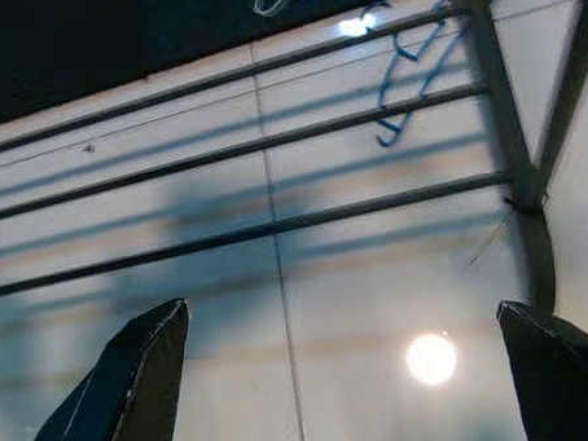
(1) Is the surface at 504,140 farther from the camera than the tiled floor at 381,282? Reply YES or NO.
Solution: NO
